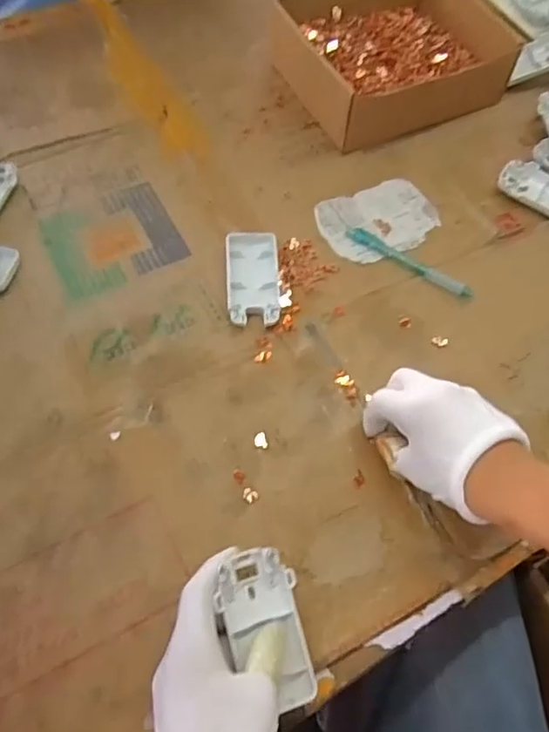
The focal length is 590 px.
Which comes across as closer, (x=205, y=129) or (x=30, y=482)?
(x=30, y=482)

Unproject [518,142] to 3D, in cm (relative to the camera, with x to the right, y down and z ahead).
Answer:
(25.8, -23.7, 62.2)

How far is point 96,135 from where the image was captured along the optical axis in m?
0.602

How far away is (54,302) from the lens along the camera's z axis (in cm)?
49.9

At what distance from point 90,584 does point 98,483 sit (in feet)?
0.231

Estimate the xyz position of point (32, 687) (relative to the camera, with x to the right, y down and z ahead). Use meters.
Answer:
(-0.155, 0.205, 0.375)

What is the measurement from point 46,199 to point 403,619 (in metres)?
0.477

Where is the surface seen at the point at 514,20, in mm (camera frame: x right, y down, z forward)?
(293, -421, 715)

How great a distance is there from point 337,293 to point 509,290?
0.160 meters

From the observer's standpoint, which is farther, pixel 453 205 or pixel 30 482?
pixel 453 205

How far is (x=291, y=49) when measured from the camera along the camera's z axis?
60.6 cm

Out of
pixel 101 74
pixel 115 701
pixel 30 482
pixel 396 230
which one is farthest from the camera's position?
pixel 101 74

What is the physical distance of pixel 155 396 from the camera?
46.9cm

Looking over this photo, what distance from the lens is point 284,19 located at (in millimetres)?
589

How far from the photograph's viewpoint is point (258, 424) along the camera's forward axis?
46.5 cm

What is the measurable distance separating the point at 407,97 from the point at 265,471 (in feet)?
1.274

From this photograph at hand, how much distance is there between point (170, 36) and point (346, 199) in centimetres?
30.1

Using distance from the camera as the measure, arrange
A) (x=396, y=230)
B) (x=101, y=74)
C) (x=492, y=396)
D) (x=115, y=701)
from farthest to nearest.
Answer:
1. (x=101, y=74)
2. (x=396, y=230)
3. (x=492, y=396)
4. (x=115, y=701)

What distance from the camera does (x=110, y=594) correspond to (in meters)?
0.402

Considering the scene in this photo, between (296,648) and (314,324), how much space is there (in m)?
0.254

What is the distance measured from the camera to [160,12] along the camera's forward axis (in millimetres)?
692

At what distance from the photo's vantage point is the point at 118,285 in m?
0.512

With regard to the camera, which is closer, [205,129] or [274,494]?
[274,494]
